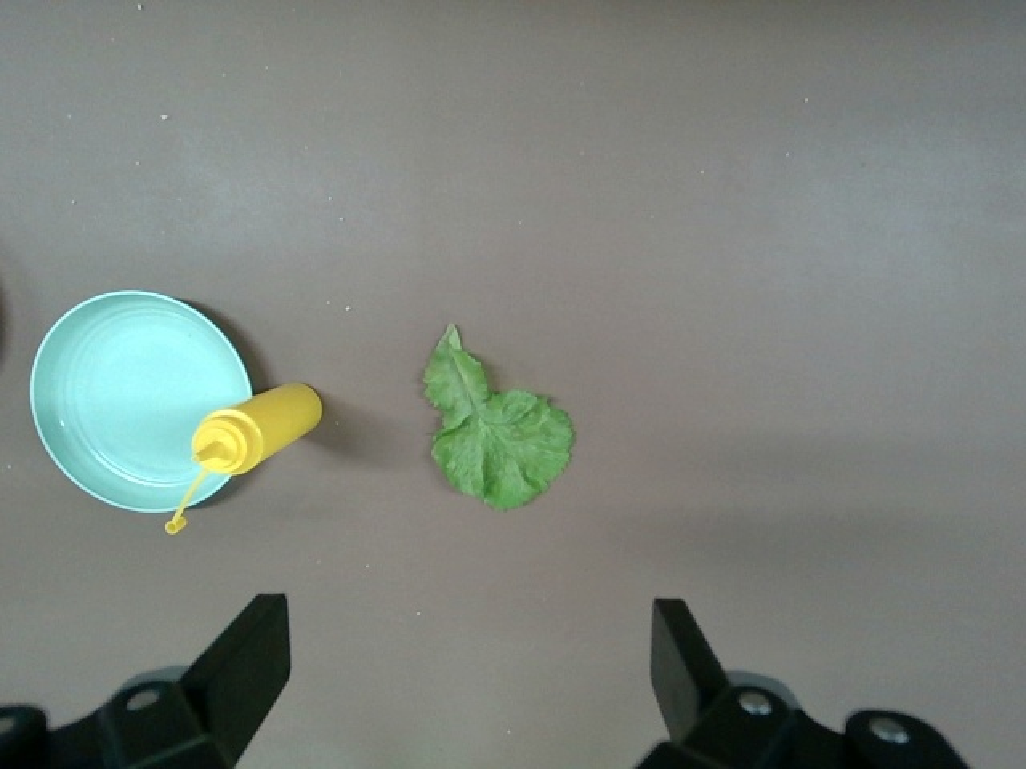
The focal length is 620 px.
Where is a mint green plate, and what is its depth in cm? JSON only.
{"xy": [133, 367], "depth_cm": 55.8}
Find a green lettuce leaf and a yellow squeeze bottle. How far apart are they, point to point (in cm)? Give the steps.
Green lettuce leaf: pixel (504, 444), depth ≈ 55.4 cm
Yellow squeeze bottle: pixel (233, 439), depth ≈ 41.3 cm
Difference across the image ≈ 17.9 cm
Depth difference = 55.4 - 41.3 = 14.1 cm
Straight-line distance = √(difference across the image² + depth difference²) = √(17.9² + 14.1²) = 22.8 cm
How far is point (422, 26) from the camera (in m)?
0.51
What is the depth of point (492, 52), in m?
0.51
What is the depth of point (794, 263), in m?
0.53
